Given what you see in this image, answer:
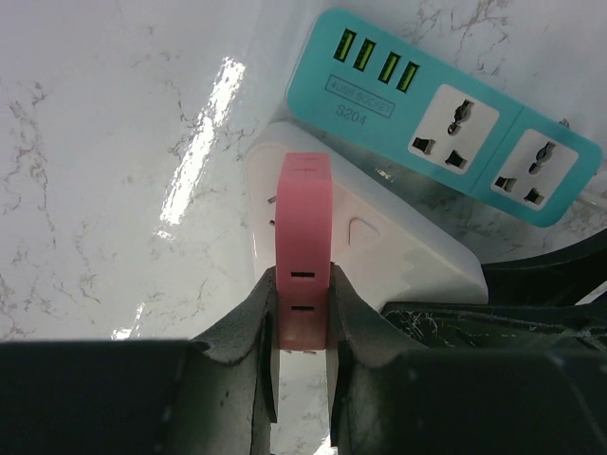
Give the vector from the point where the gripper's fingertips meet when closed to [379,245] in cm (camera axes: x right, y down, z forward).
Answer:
(3.4, -1.1, 2.0)

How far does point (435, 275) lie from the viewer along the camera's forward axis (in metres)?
0.176

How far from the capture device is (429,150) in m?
0.178

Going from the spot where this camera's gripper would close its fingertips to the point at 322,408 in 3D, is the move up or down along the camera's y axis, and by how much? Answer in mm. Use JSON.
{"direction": "down", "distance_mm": 118}

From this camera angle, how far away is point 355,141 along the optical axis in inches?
6.87

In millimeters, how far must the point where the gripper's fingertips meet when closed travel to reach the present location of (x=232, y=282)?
98

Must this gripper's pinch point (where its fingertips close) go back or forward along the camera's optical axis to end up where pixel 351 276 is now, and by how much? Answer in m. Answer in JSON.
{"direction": "forward", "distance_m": 0.029}

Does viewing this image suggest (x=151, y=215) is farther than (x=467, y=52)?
Yes

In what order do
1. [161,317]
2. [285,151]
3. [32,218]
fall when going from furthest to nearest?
[161,317], [32,218], [285,151]

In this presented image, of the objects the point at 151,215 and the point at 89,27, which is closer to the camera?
the point at 89,27

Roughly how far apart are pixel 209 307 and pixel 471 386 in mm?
226

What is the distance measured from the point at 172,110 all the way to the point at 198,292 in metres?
0.111

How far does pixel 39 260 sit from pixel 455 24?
0.267 meters

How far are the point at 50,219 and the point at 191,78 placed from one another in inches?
4.55

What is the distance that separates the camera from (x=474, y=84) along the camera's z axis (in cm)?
16.7

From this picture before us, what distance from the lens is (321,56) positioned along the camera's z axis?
15.9 cm

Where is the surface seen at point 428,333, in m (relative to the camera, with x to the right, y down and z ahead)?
(0.056, 0.049, 0.175)

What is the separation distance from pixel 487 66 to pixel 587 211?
0.116m

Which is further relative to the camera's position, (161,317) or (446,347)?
(161,317)

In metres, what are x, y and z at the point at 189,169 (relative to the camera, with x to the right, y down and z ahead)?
(-0.066, -0.033, 0.205)

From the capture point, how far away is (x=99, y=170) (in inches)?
7.93

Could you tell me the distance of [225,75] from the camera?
0.615 ft

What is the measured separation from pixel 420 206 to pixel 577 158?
0.080m

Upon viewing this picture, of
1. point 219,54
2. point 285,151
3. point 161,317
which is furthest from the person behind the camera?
point 161,317

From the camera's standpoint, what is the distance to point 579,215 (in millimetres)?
232

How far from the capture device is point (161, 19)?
0.176m

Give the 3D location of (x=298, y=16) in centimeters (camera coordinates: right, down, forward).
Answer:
(-0.5, -10.3, 17.9)
